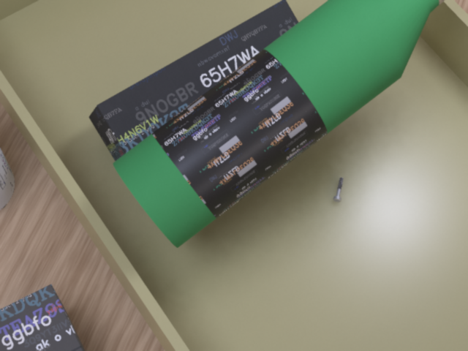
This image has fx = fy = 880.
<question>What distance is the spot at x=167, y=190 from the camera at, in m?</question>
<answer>0.686</answer>
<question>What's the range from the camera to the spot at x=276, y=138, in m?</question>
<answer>0.694</answer>
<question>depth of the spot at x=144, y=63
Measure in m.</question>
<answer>0.888</answer>
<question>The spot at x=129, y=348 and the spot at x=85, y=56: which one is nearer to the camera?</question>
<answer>spot at x=129, y=348</answer>
